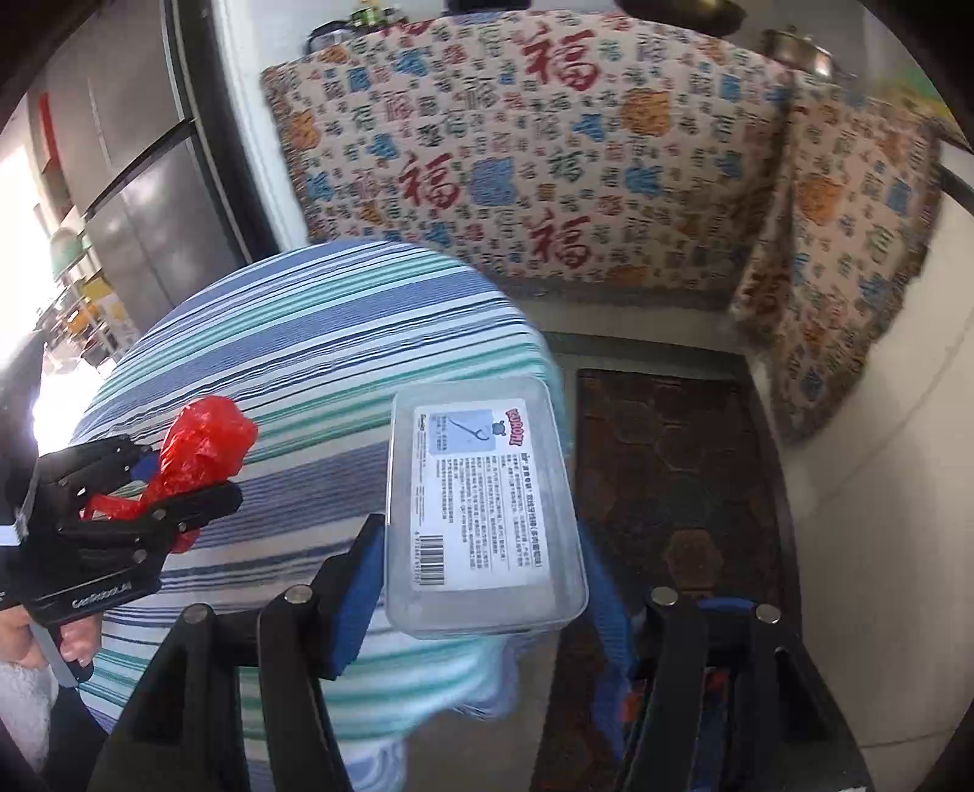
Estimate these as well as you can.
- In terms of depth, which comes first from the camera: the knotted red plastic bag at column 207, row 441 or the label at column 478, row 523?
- the label
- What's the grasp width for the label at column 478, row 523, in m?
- 0.047 m
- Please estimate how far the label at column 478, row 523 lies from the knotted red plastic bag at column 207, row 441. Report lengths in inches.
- 6.0 in
